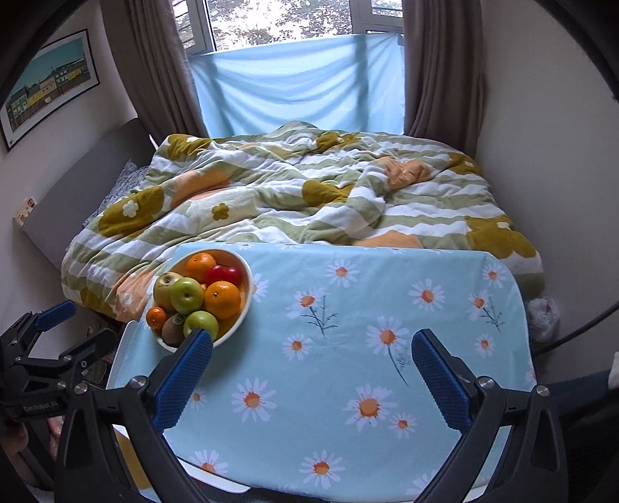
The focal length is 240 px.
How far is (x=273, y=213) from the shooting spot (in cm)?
78.2

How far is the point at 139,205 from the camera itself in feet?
2.549

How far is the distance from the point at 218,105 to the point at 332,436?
1765 millimetres

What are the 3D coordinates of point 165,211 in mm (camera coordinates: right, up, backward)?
(-593, 218, -828)

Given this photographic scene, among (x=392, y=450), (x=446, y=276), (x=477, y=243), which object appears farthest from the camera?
(x=477, y=243)

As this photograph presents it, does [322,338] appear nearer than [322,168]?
Yes

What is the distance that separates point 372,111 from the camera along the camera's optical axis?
1234mm

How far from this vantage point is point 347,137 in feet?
3.550

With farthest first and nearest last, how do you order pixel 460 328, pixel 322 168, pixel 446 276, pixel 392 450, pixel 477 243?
pixel 322 168, pixel 477 243, pixel 446 276, pixel 460 328, pixel 392 450

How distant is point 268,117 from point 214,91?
43.1 centimetres

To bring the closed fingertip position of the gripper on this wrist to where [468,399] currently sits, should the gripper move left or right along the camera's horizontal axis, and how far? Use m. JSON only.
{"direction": "right", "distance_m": 0.053}

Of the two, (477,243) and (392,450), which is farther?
(477,243)

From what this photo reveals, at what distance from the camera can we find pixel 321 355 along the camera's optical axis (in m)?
0.311

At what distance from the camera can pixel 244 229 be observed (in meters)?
0.742

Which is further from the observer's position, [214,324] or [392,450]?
[214,324]

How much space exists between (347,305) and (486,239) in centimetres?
47.2

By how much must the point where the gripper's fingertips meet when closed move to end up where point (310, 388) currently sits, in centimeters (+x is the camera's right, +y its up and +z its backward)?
(-0.1, -12.7, -15.5)

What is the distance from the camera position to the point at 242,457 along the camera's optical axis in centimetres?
22.6

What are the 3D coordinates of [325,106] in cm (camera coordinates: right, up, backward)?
(9.9, 98.4, -124.4)

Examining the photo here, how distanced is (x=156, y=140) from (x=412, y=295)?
178.4 cm

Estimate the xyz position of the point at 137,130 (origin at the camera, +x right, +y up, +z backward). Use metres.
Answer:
(-1.172, 0.910, -1.099)

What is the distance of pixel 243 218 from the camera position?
78.9cm

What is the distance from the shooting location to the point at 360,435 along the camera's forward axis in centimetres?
23.6

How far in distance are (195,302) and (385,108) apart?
4.951ft

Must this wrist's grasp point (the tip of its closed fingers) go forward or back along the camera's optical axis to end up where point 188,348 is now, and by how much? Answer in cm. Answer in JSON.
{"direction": "back", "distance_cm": 3.7}

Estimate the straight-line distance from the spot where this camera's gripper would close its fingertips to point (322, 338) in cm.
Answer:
21.0

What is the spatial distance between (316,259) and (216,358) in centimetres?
23.4
